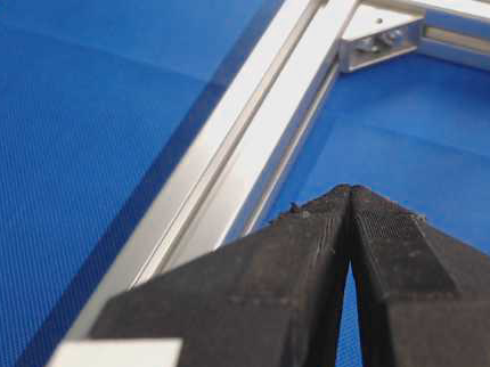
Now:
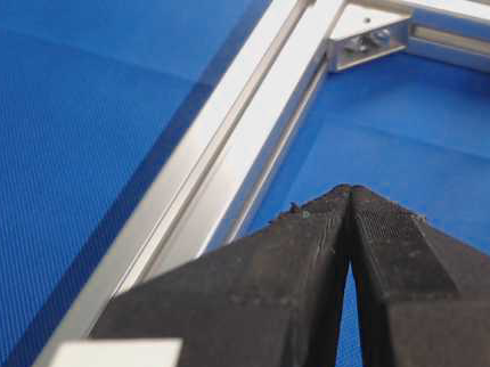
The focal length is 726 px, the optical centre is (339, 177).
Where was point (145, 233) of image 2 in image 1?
[159, 232]
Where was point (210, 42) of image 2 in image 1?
[221, 42]
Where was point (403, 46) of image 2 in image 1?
[415, 46]
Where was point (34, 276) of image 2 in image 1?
[48, 274]
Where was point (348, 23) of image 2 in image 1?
[360, 23]
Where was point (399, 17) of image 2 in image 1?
[411, 18]
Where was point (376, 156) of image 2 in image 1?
[387, 156]
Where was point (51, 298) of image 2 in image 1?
[65, 296]
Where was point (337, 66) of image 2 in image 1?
[349, 67]
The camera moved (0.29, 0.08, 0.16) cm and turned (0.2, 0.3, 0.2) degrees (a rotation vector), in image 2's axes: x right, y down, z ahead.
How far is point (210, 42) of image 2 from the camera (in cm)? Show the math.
Same point in image 1: (221, 42)
Lens distortion: small
Without the rotation = (221, 42) rotated by (-0.2, -0.3, -0.2) degrees = (217, 45)
Parallax in x = 217 - 210 = 7 px, too small to triangulate
Depth by eye ≈ 31.8 cm
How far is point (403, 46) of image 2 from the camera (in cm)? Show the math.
Same point in image 1: (415, 46)
Lens distortion: small
Without the rotation = (415, 46) rotated by (-0.2, -0.3, -0.2) degrees = (411, 48)
Parallax in x = 411 - 403 = 8 px, too small to triangulate
Depth by eye ≈ 30.9 cm
